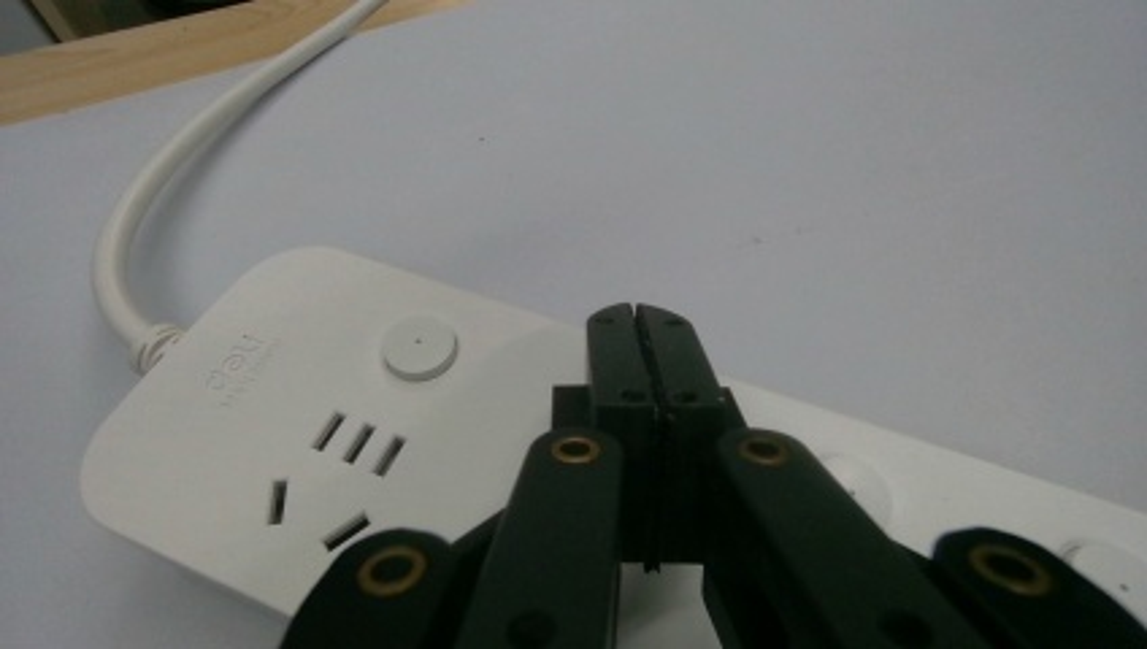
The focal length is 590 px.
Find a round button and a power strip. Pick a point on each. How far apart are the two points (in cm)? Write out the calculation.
Round button: at (420, 342), depth: about 11.6 cm
Power strip: at (336, 415), depth: about 10.9 cm
Difference across the image: about 1.9 cm
Depth difference = 11.6 - 10.9 = 0.7 cm
Distance = sqrt(difference across the image^2 + depth difference^2) = sqrt(1.9^2 + 0.7^2) = 2.0 cm
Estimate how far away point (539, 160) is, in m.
0.196
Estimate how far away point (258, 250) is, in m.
0.171
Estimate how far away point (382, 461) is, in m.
0.103
